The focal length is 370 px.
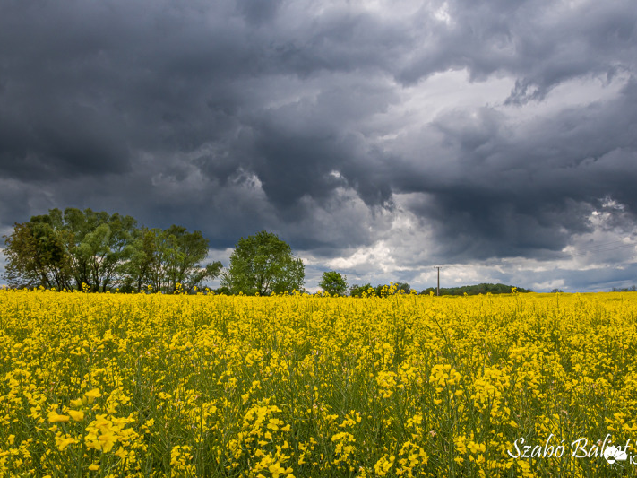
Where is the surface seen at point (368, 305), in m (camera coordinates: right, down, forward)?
(1.66, 2.20, 12.08)

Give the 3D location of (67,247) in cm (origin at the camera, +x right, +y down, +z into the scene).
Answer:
(-3113, 107, 4646)

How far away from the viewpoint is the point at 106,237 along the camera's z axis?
48635mm

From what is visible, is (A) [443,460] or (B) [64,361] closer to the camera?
(A) [443,460]

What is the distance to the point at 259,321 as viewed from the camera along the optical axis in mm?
9394

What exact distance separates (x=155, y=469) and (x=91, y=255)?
51.1m

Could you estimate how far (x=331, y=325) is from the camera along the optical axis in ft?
33.3

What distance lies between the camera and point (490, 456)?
9.69 feet

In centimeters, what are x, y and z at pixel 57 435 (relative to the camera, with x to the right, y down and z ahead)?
(-172, 130, 248)

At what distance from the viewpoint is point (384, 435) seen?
3717 mm

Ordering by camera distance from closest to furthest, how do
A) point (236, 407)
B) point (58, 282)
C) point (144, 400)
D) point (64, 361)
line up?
point (236, 407) → point (144, 400) → point (64, 361) → point (58, 282)

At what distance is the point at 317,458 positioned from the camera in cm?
330

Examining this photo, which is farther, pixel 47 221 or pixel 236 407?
pixel 47 221

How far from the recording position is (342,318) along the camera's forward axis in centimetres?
936

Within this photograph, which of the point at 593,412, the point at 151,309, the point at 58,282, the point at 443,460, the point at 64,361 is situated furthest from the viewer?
the point at 58,282

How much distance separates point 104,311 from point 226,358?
30.4ft

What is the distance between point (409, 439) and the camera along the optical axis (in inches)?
131

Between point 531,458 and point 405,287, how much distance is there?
341 inches

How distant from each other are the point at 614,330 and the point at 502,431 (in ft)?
23.5

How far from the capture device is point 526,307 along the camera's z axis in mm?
13197

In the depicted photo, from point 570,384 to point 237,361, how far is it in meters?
4.08

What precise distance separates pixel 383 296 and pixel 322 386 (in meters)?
9.74

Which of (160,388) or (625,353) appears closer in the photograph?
(160,388)
